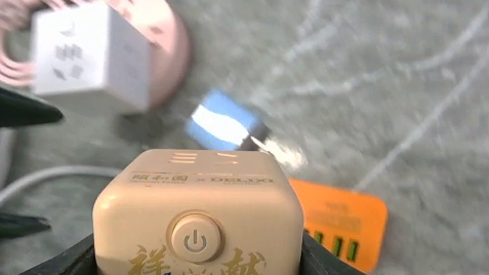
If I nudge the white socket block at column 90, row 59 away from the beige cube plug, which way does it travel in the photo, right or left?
left
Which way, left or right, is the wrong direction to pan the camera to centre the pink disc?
right
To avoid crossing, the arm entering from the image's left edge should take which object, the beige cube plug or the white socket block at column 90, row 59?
the white socket block
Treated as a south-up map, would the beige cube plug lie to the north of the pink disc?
yes
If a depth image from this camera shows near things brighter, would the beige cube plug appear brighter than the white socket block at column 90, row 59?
yes
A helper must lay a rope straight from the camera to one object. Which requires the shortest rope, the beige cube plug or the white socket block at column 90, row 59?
the beige cube plug
